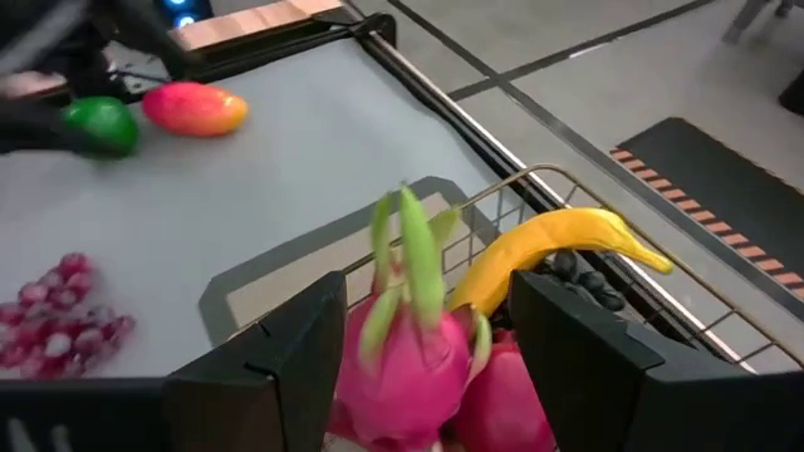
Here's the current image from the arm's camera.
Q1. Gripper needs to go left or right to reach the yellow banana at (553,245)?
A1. Right.

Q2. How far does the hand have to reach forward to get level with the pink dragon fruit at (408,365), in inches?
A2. 3.2 in.

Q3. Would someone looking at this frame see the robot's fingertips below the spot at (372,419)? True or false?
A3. False.

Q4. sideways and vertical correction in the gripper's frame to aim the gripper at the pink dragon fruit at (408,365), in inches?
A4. Left by 0.2 in, down by 3.7 in.

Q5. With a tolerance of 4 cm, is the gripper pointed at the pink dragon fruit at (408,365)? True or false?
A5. False.

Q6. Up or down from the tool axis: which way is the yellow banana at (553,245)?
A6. Down.

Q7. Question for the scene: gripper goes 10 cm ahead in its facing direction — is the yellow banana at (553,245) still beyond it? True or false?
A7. True.

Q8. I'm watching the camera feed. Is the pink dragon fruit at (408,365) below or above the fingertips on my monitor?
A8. Below.

